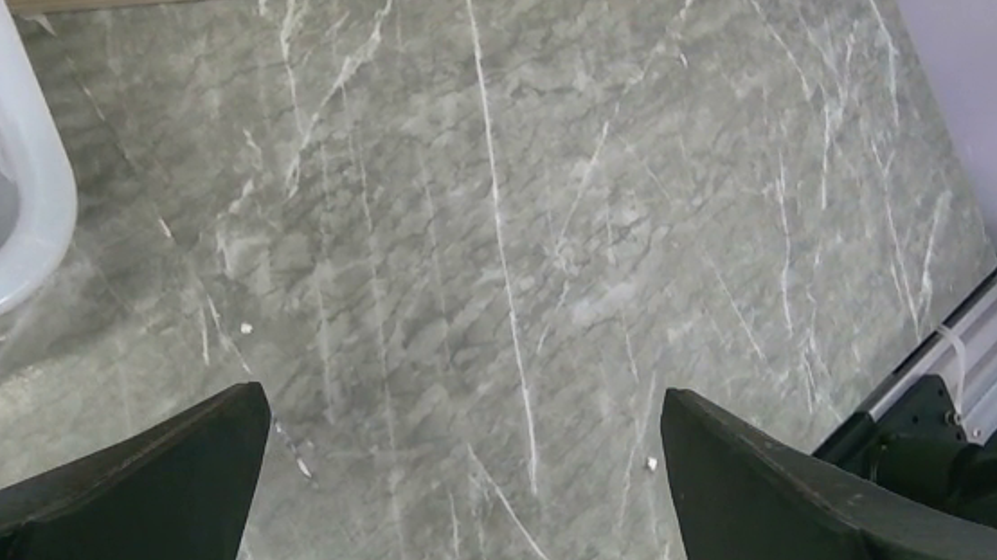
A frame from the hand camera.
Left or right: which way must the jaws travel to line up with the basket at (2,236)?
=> Left.
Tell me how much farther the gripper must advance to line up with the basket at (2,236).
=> 3 inches.
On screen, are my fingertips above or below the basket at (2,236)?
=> Below.
